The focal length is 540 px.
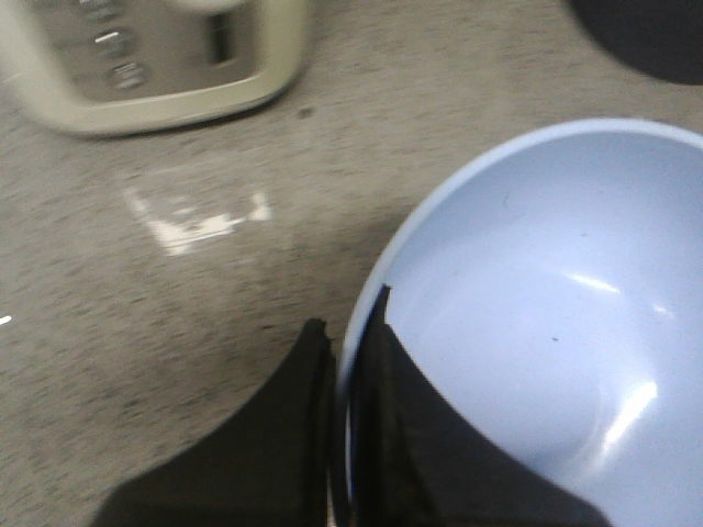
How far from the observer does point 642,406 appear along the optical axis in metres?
0.169

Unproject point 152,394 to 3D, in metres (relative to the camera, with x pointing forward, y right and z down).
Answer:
(0.250, -0.091, 0.070)

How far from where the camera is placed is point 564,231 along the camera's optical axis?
0.524 ft

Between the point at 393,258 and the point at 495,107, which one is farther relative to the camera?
the point at 495,107

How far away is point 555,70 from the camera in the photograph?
0.339 m

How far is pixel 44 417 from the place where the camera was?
0.242m

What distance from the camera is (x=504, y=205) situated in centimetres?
14.9

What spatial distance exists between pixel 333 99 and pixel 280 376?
24.5 centimetres

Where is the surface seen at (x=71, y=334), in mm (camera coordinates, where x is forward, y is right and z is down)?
(255, -131, 43)

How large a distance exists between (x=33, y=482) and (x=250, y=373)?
0.328 ft

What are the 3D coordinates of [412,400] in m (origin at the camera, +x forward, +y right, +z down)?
(0.085, 0.009, 0.025)

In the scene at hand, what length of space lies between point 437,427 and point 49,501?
225mm

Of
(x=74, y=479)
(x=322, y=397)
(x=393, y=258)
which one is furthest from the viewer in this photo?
(x=74, y=479)

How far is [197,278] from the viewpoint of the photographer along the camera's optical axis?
270 mm

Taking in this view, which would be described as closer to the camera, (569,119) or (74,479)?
(74,479)

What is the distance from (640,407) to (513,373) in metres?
0.042

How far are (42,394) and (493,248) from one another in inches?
8.29

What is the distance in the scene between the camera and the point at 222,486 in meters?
0.060

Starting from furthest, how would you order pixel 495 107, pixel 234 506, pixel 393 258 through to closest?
pixel 495 107 > pixel 393 258 > pixel 234 506

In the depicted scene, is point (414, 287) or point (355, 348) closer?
point (355, 348)

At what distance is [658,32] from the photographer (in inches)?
12.37

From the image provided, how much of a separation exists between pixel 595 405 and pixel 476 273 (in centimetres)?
5.7

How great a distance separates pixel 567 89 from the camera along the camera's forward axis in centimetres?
33.6
